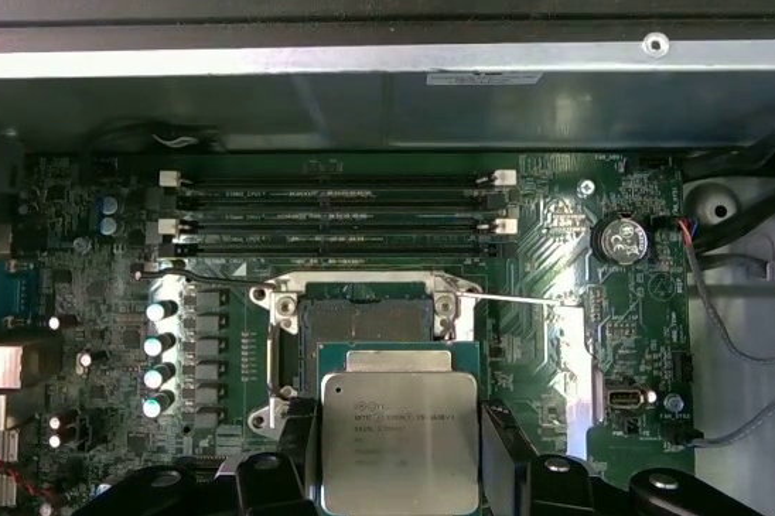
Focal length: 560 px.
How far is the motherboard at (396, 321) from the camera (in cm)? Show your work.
Physical size: about 28.2 cm
Opposite edges: (56, 340), (686, 305)
Size in the image = sqrt((686 - 56)^2 + (340 - 305)^2) = 631 px
Distance from the camera = focal length * physical size / size in the image = 560 * 28.2 / 631 = 25.0 cm
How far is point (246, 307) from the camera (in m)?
0.249
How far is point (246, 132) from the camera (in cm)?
22.3
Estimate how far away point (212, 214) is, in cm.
25.1
